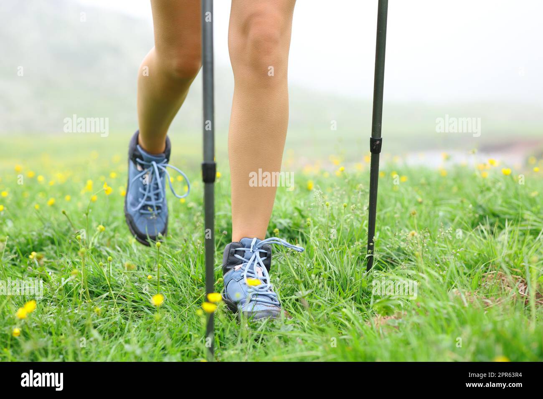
<question>Estimate how far from the lens the blue hiking shoe at x=148, y=192 is.
[A] 2.84 metres
[B] 5.95 metres
[C] 1.35 metres</question>
<answer>C</answer>
